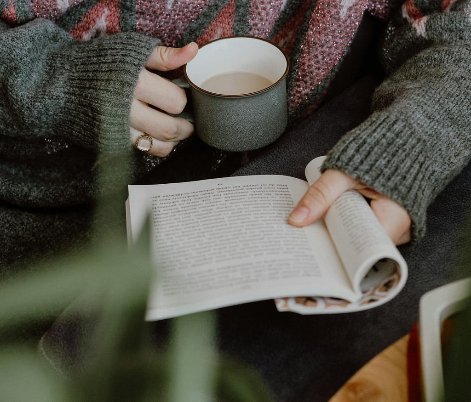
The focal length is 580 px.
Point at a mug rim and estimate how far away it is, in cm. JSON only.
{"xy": [240, 95], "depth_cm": 45.5}
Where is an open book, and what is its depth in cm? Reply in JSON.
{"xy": [261, 247], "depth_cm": 41.2}
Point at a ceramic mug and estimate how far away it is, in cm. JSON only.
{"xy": [238, 93], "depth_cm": 52.2}
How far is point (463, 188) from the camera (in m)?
0.49
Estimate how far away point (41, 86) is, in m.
0.50
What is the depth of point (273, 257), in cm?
40.4
